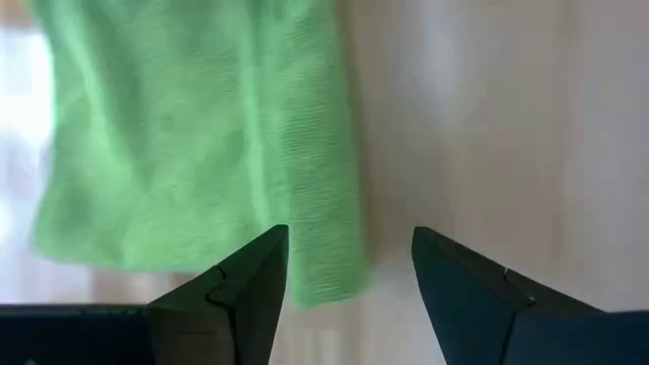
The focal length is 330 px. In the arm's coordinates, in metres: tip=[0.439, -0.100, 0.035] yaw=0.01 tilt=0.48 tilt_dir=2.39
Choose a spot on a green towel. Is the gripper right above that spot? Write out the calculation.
Green towel: at (206, 153)
Where the gripper would land: (383, 225)
Error right in the picture ≈ -0.092 m
Error up in the picture ≈ 0.035 m
Picture right, in the arm's axes = (cos(yaw), sin(yaw)) = (cos(0.01), sin(0.01)) = (1.000, 0.010)
Picture up, in the arm's axes = (-sin(yaw), cos(yaw)) = (-0.010, 1.000)
Move = error right × picture right + error up × picture up = -0.092 × (1.000, 0.010) + 0.035 × (-0.010, 1.000) = (-0.092, 0.034) m
Goal = tip + move = (0.439, -0.100) + (-0.092, 0.034) = (0.347, -0.066) m
Distance to move = √((-0.092)² + 0.034²) = 0.098 m
Lined up (within 0.02 m)? 0.098 ≥ 0.02, so no
